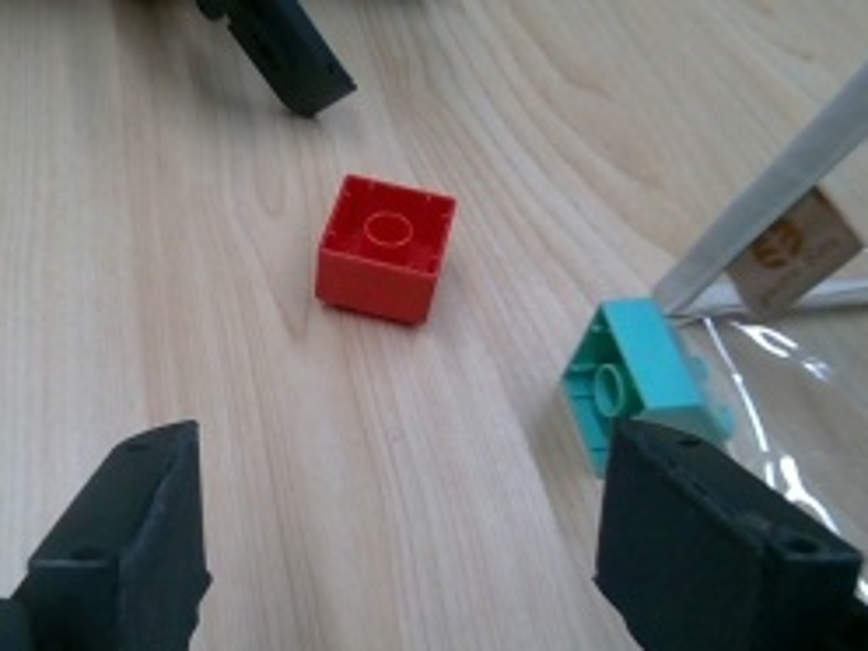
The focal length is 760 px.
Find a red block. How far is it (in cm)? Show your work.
Pixel: (383, 246)
Edge pixels: (366, 313), (397, 187)
Apparent size = sqrt((397 - 366)^2 + (313 - 187)^2) = 130 px
Physical size: about 3.6 cm
Depth = focal length * physical size / apparent size = 760 * 3.6 / 130 = 21.0 cm
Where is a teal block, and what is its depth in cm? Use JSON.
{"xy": [635, 376], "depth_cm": 16.9}
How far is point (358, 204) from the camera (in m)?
0.21
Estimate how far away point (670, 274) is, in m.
0.21
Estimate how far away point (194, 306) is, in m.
0.21
